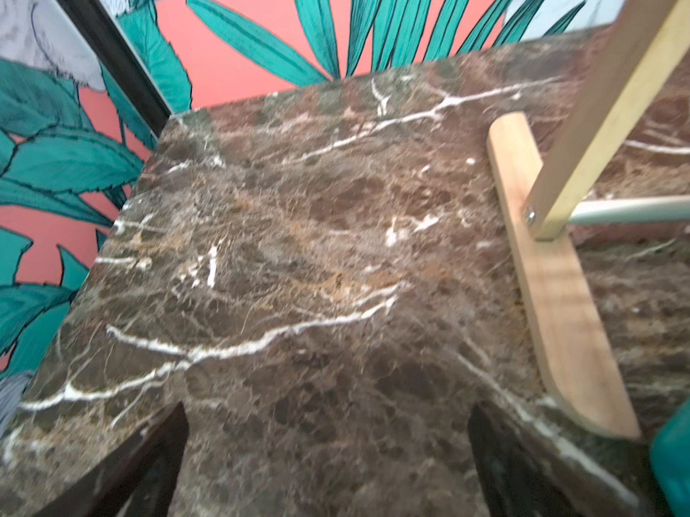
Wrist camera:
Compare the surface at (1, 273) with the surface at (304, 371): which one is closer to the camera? The surface at (304, 371)
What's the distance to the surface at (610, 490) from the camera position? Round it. 13 cm
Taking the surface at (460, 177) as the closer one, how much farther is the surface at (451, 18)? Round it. 10 cm
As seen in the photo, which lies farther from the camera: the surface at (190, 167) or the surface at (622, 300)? The surface at (190, 167)
